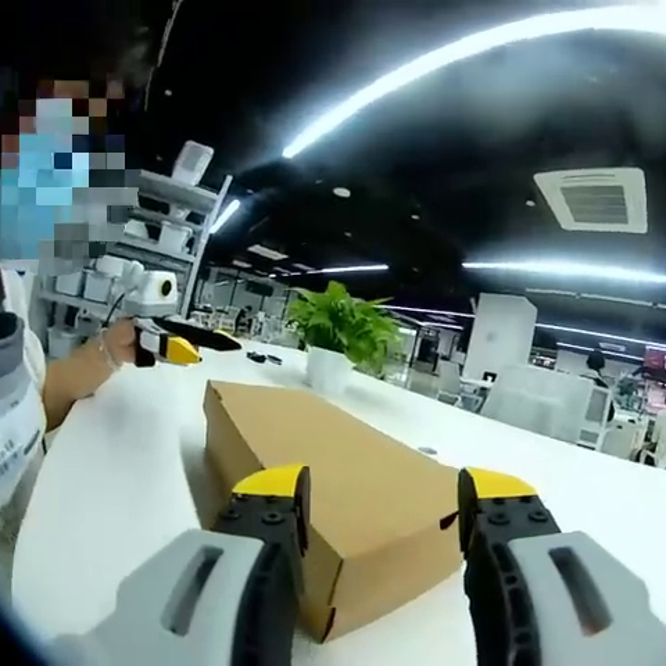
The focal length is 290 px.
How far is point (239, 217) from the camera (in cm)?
449.6
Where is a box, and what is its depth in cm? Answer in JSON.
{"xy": [382, 500], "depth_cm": 15.4}
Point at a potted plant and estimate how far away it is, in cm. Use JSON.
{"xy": [344, 332], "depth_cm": 85.0}
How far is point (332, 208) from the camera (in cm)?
372.1
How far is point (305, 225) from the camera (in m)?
4.435
